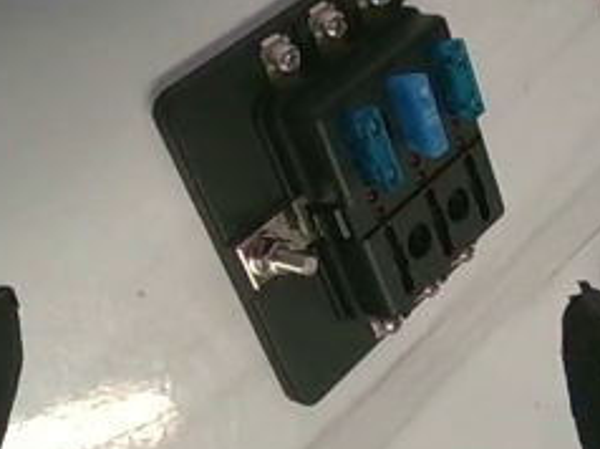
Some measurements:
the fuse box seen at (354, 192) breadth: 69 millimeters.
